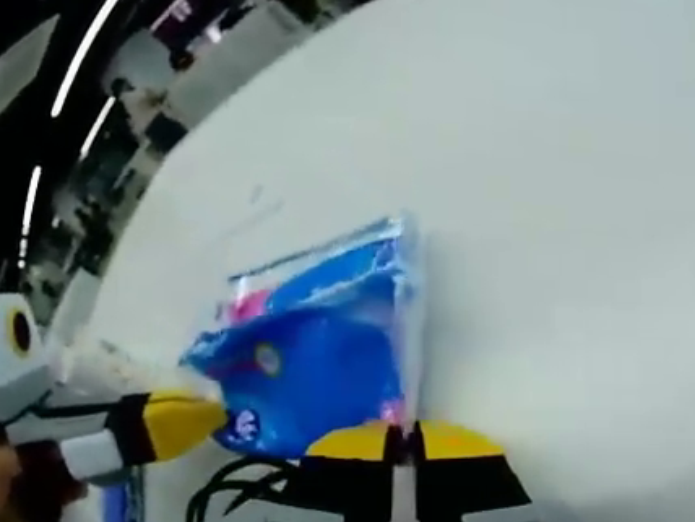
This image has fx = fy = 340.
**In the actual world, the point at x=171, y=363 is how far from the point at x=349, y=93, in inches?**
About 12.4 inches

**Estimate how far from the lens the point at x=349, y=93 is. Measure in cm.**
About 33.1 centimetres

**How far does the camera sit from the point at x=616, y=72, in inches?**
About 5.6 inches

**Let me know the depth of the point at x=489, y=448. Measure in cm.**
About 8.1 centimetres

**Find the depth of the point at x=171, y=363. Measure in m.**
About 0.274 metres

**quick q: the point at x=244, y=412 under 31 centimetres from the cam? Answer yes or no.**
Yes

